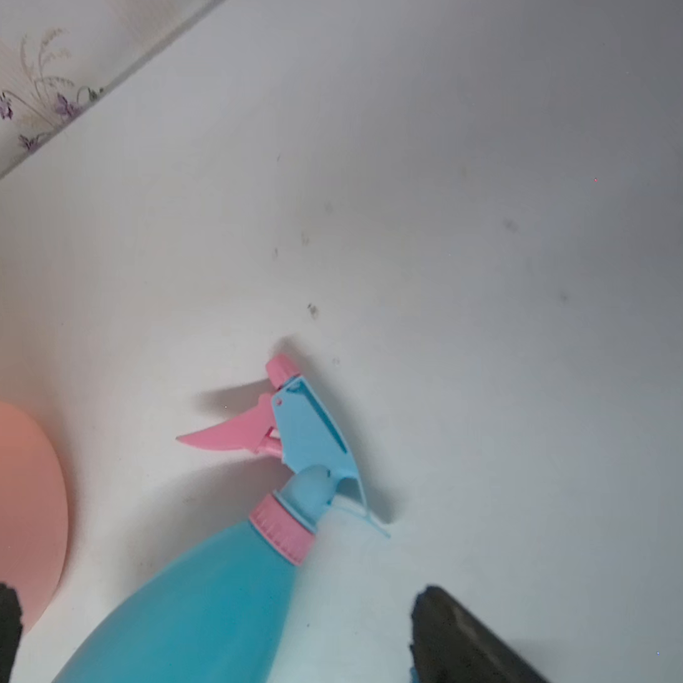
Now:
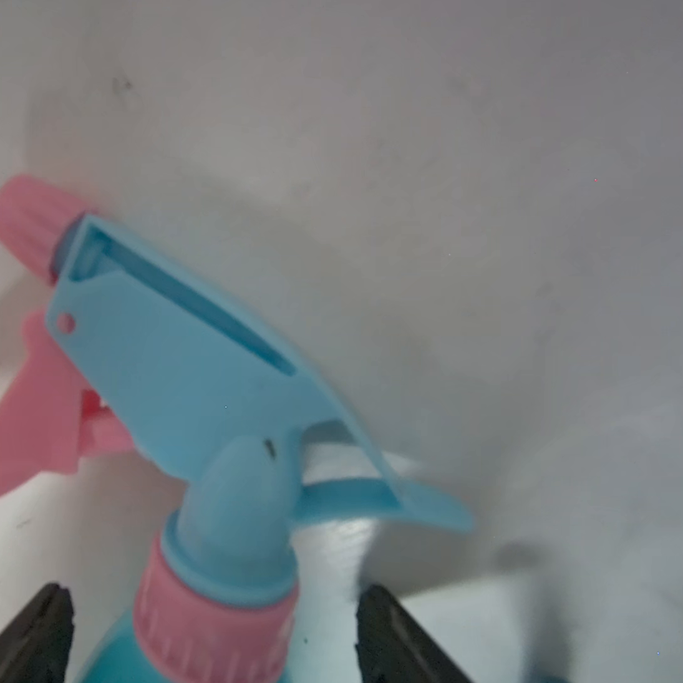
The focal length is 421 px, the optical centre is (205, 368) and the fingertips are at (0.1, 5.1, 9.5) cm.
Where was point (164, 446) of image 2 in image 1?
[294, 457]
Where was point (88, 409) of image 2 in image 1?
[267, 435]
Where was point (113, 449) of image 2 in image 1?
[272, 451]
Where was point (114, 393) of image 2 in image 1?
[283, 432]
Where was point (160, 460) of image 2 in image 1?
[288, 462]
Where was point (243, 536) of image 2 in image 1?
[306, 504]
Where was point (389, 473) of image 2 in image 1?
[367, 512]
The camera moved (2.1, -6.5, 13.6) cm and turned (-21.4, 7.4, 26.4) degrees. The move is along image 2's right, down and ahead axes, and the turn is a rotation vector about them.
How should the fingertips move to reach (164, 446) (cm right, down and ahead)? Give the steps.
In image 1: (294, 457)
Lens distortion: small
With the camera's turn undone = (294, 457) rotated by (21.4, -7.4, -26.4) degrees = (234, 267)
Shift in y = 267 - 446 = -179 px
Pixels from centre = 267 - 368 = -101 px
Depth = (focal length * move down - pixels from centre * move ahead) / shift = (421 * (-6.5) - (-101) * 13.6) / (-179) = (-2736.5 - (-1373.6)) / (-179) = -1362.9 / (-179) = 7.6 cm
Right of the camera = (x - centre x) * depth / focal length = (164 - 205) * 7.6 / 421 = -0.7 cm
Down from the camera = (y - centre y) * depth / focal length = (446 - 368) * 7.6 / 421 = 1.4 cm
From the fingertips = (right, down, depth) - fingertips = (-0.7, 1.4, 7.6) - (0.1, 5.1, 9.5) = (-0.8, -3.7, -1.9) cm
Is that point where the fingertips would close? no
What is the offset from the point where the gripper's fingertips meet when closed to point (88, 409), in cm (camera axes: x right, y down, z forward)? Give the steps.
In image 1: (267, 435)
Lens distortion: small
With the camera's turn undone = (267, 435) rotated by (21.4, -7.4, -26.4) degrees = (201, 259)
Shift in y = 259 - 409 = -150 px
Pixels from centre = 259 - 368 = -109 px
Depth = (focal length * move down - pixels from centre * move ahead) / shift = (421 * (-6.5) - (-109) * 13.6) / (-150) = (-2736.5 - (-1482.4)) / (-150) = -1254.1 / (-150) = 8.4 cm
Right of the camera = (x - centre x) * depth / focal length = (88 - 205) * 8.4 / 421 = -2.3 cm
Down from the camera = (y - centre y) * depth / focal length = (409 - 368) * 8.4 / 421 = 0.8 cm
From the fingertips = (right, down, depth) - fingertips = (-2.3, 0.8, 8.4) - (0.1, 5.1, 9.5) = (-2.4, -4.3, -1.1) cm
Is that point where the fingertips would close? no
